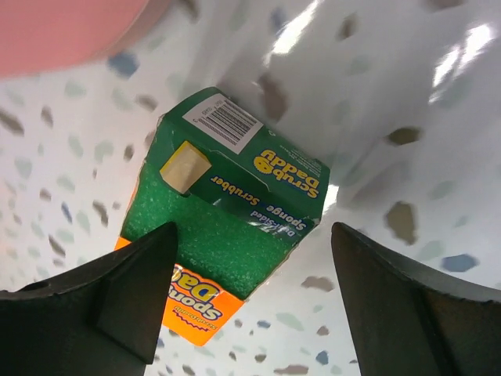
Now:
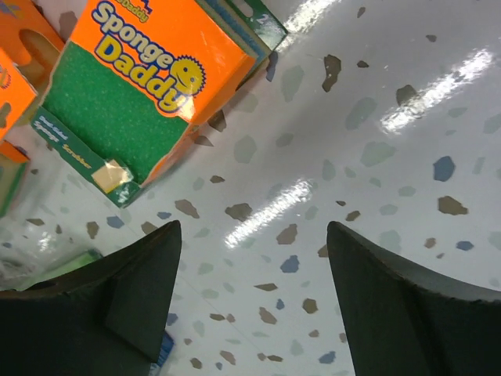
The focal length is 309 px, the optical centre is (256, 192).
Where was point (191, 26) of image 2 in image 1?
out of view
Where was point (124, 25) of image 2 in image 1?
out of view
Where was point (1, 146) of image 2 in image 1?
out of view
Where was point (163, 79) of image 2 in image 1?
out of view
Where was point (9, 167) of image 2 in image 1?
out of view
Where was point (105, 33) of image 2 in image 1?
out of view
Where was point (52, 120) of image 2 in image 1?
out of view
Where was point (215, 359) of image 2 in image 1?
out of view
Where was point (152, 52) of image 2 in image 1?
out of view
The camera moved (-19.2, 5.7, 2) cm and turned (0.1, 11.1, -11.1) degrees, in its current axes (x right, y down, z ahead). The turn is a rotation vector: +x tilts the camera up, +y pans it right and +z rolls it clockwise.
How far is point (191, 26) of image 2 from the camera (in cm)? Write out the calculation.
In image 1: out of view, so can't triangulate
Depth by eye ~ 13.0 cm
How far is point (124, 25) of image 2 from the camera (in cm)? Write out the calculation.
In image 1: out of view, so can't triangulate
Depth by eye ~ 13.6 cm
